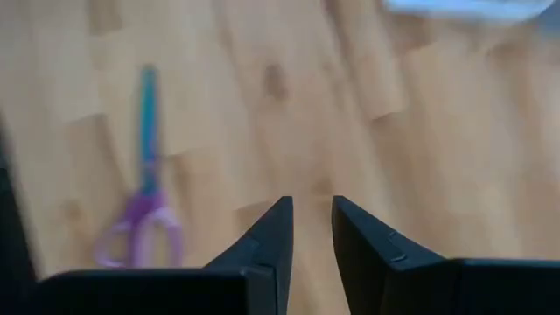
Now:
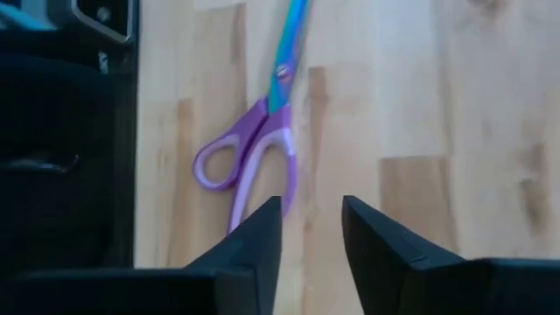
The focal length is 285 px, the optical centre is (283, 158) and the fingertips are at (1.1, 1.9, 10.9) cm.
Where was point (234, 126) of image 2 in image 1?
[121, 215]
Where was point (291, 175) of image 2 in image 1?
[177, 240]
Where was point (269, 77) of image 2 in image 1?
[141, 171]
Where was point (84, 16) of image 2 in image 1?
out of view
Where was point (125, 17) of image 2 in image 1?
out of view
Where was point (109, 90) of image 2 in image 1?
out of view
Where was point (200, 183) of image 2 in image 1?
[104, 266]
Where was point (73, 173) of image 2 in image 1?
out of view
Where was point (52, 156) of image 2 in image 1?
out of view
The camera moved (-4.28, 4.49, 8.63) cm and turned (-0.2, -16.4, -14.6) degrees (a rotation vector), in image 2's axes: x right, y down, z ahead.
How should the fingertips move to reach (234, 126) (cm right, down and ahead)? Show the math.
In image 1: (121, 215)
Lens distortion: small
Corrected for the turn = (121, 215) rotated by (0.2, 16.4, 14.6) degrees = (208, 179)
Disparity in y = 179 − 126 = 53 px
Pixels from centre = 179 − 158 = 21 px
Depth = (focal length × move down − pixels from centre × move ahead) ÷ disparity = (285 × 4.49 − 21 × 8.63) ÷ 53 = (1279.65 − 181.23) ÷ 53 = 1098.42 ÷ 53 = 20.7 cm
Right of the camera = (x − centre x) × depth ÷ focal length = (234 − 283) × 20.7 ÷ 285 = -3.6 cm
Down from the camera = (y − centre y) × depth ÷ focal length = (126 − 158) × 20.7 ÷ 285 = -2.3 cm
From the fingertips = (right, down, depth) − fingertips = (-3.6, -2.3, 20.7) − (1.1, 1.9, 10.9) = (-4.7, -4.2, 9.8) cm
If I closed now, would that point be between the fingertips? no
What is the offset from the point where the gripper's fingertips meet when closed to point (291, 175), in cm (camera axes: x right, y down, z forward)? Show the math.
In image 1: (177, 240)
Lens distortion: small
Corrected for the turn = (177, 240) rotated by (0.2, 16.4, 14.6) degrees = (247, 216)
Disparity in x = 247 − 291 = -44 px
Pixels from centre = 247 − 283 = -36 px
Depth = (focal length × move right − pixels from centre × move ahead) ÷ disparity = (285 × (-4.28) − (-36) × 8.63) ÷ (-44) = (-1219.8 − (-310.68)) ÷ (-44) = -909.12 ÷ (-44) = 20.7 cm
Right of the camera = (x − centre x) × depth ÷ focal length = (291 − 283) × 20.7 ÷ 285 = 0.6 cm
Down from the camera = (y − centre y) × depth ÷ focal length = (175 − 158) × 20.7 ÷ 285 = 1.2 cm
From the fingertips = (right, down, depth) − fingertips = (0.6, 1.2, 20.7) − (1.1, 1.9, 10.9) = (-0.5, -0.7, 9.8) cm
If I closed now, would that point be between the fingertips? no
